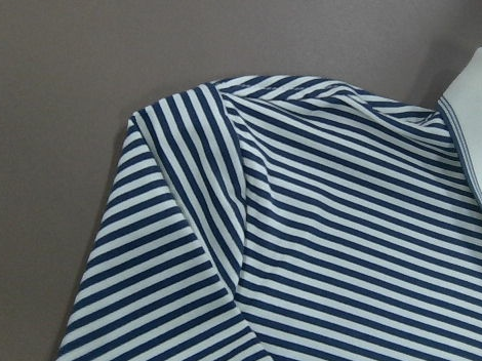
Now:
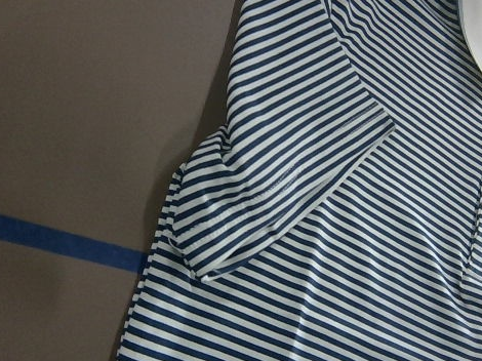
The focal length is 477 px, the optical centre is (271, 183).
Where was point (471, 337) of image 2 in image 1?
out of view
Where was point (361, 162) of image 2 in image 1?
out of view
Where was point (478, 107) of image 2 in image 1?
out of view
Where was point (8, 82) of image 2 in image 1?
out of view
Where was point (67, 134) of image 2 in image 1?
out of view
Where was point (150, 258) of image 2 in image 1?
out of view
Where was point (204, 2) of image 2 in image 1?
[30, 294]
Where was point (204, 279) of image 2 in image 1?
out of view
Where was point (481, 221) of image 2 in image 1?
out of view
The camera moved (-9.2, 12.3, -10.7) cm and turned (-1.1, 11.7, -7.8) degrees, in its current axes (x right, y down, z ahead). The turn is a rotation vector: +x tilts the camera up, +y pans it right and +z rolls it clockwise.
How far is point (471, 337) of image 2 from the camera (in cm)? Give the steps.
Same point in image 1: out of view, so can't triangulate
Depth: about 31.9 cm
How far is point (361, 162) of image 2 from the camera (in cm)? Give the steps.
Same point in image 1: out of view, so can't triangulate
Depth: about 29.8 cm
